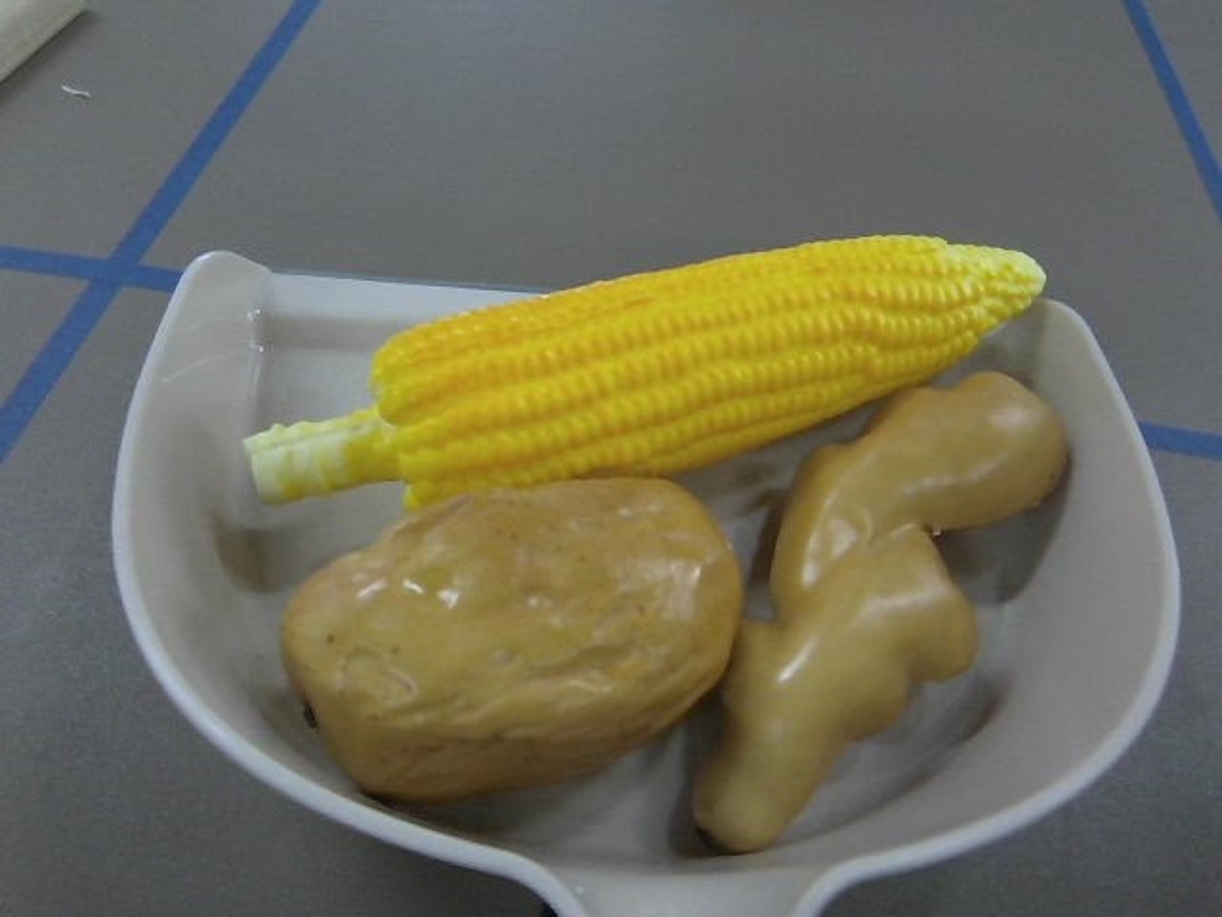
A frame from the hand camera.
<question>To grasp the brown potato at (516, 635), what opening width is needed?</question>
<answer>The width across the brown potato at (516, 635) works out to 53mm.</answer>
<question>What's the camera depth reading for the yellow corn cob?</question>
<answer>The depth of the yellow corn cob is 193mm.</answer>
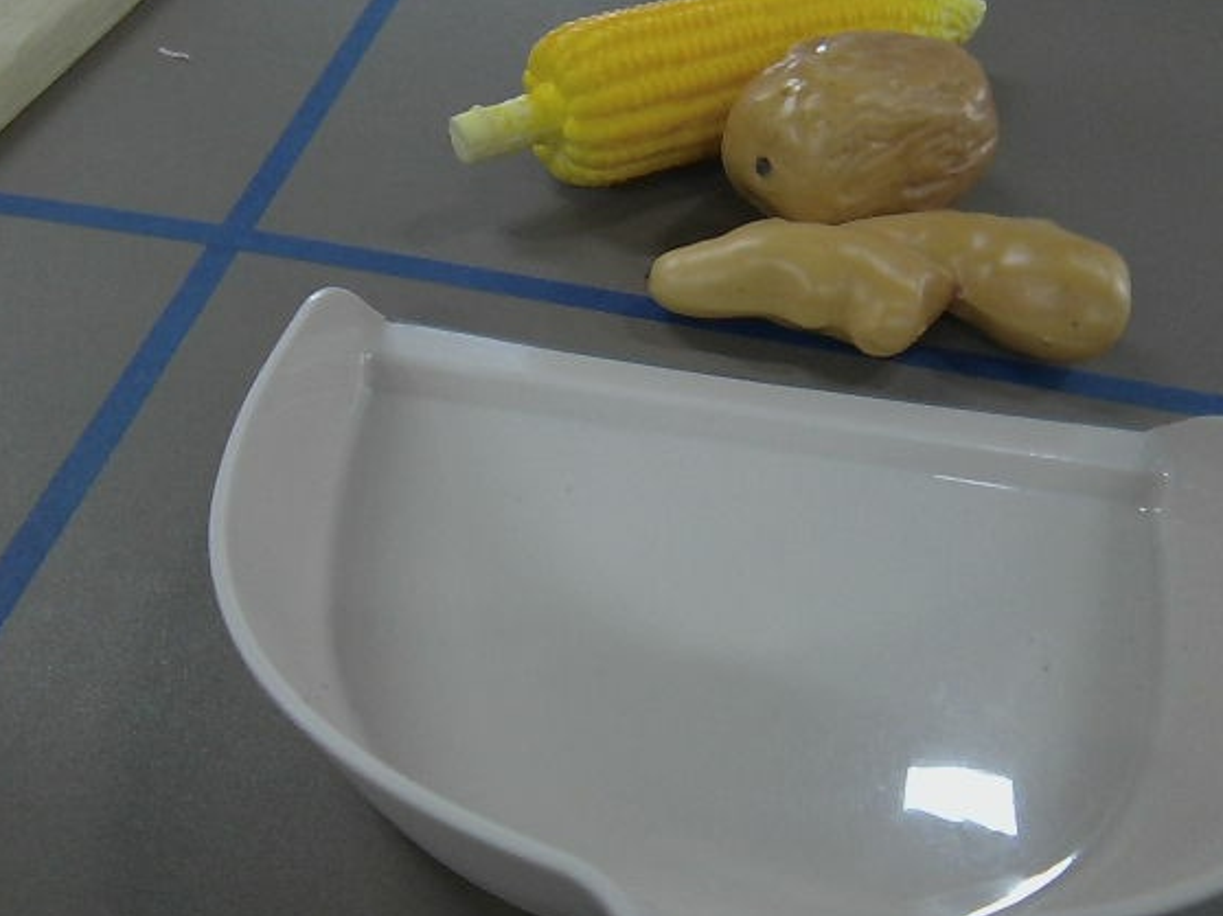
<question>What's the camera depth reading for the brown potato at (869, 123)?</question>
<answer>The depth of the brown potato at (869, 123) is 288mm.</answer>
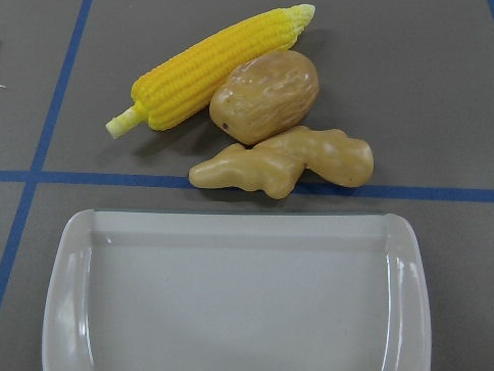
<question>What's the camera depth reading for the yellow corn cob at (178, 89)?</question>
<answer>The depth of the yellow corn cob at (178, 89) is 366mm.</answer>
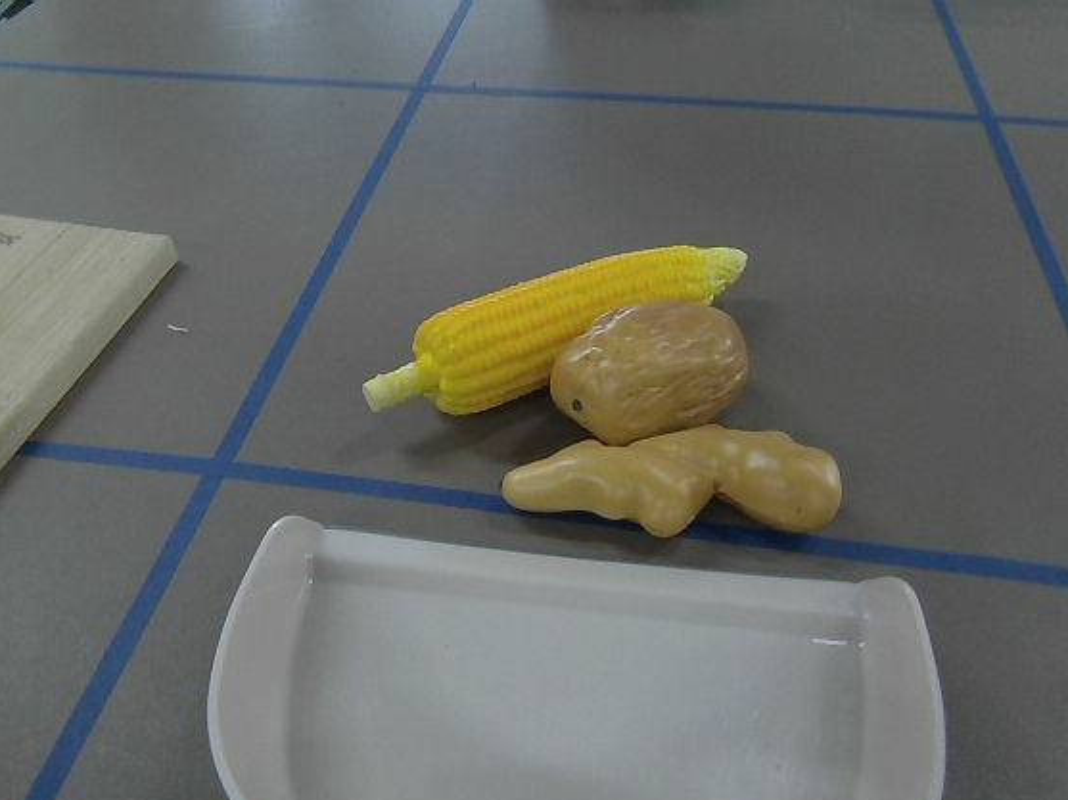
<question>What's the camera depth reading for the brown potato at (658, 369)?</question>
<answer>The depth of the brown potato at (658, 369) is 365mm.</answer>
